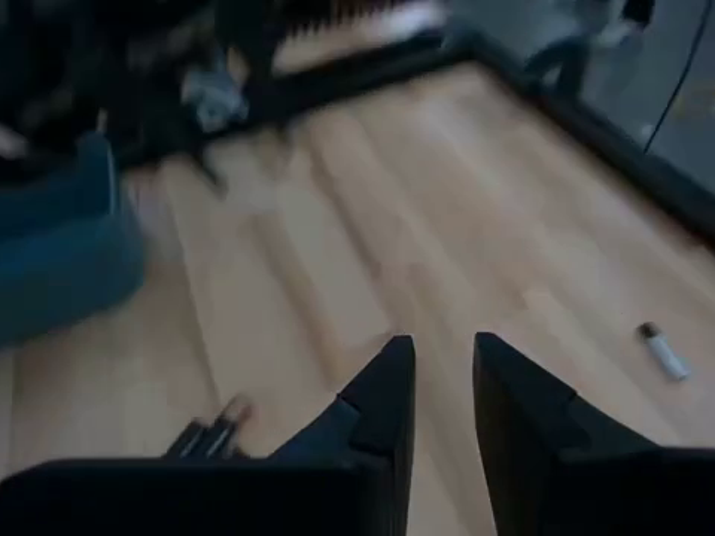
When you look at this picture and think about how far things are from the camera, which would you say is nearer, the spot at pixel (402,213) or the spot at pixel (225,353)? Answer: The spot at pixel (225,353)
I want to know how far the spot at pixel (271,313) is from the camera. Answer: 38.1 cm
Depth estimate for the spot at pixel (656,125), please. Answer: 177.1 cm
